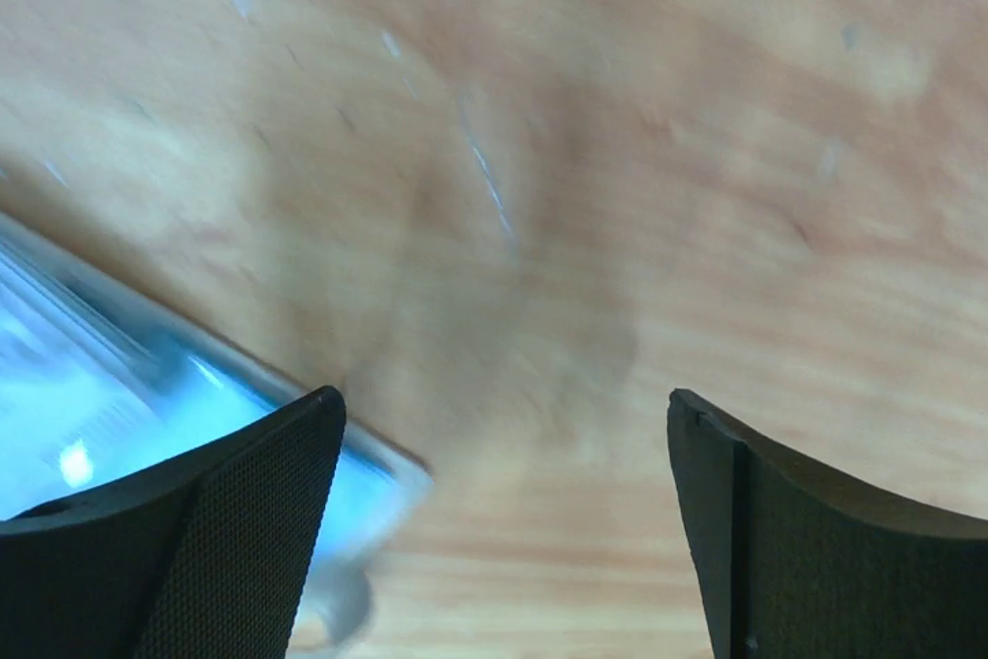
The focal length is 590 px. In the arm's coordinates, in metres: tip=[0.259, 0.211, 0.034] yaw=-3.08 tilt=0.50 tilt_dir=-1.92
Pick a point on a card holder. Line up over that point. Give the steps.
Card holder: at (48, 356)
Going straight down, the gripper lands at: (493, 372)
Error right in the picture ~ -0.104 m
Error up in the picture ~ 0.017 m
Picture right, in the arm's axes = (cos(yaw), sin(yaw)) = (cos(-3.08), sin(-3.08)) = (-0.998, -0.062)
Picture up, in the arm's axes = (-sin(yaw), cos(yaw)) = (0.062, -0.998)
Move = error right * picture right + error up * picture up = -0.104 * (-0.998, -0.062) + 0.017 * (0.062, -0.998) = (0.105, -0.011) m
Target = tip + move = (0.259, 0.211) + (0.105, -0.011) = (0.364, 0.200) m
Length of the move = sqrt(0.105**2 + (-0.011)**2) = 0.106 m
Lined up before moving (within 0.02 m)? 0.106 >= 0.02, so no
